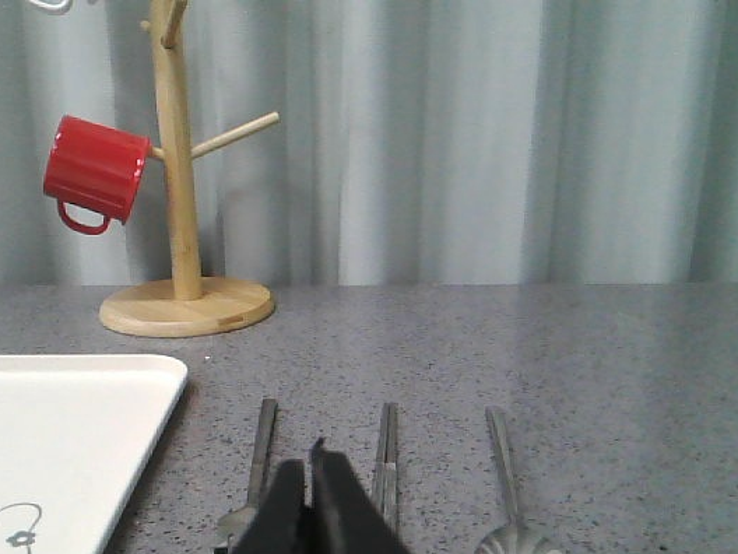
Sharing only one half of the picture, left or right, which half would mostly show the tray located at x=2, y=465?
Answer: left
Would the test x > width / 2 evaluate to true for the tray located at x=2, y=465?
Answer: no
